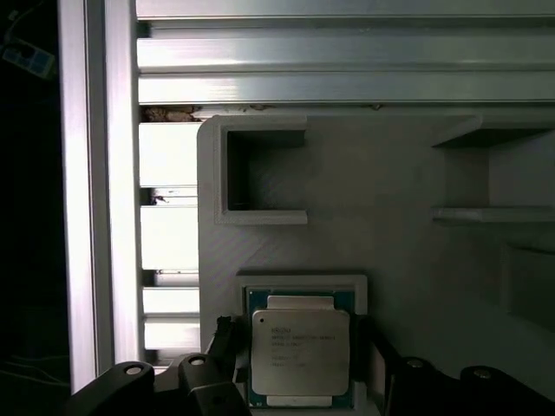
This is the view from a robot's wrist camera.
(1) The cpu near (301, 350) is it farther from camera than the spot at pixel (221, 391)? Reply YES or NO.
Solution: YES
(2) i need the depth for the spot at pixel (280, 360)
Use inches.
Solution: The camera is 5.7 in from the spot at pixel (280, 360).
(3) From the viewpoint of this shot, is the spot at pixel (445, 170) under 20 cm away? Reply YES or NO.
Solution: YES
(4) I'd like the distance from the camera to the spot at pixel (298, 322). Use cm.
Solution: The spot at pixel (298, 322) sits about 14.6 cm away.
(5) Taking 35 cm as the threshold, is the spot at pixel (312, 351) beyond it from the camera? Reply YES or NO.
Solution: NO
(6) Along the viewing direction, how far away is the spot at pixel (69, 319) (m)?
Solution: Maybe 0.167 m.
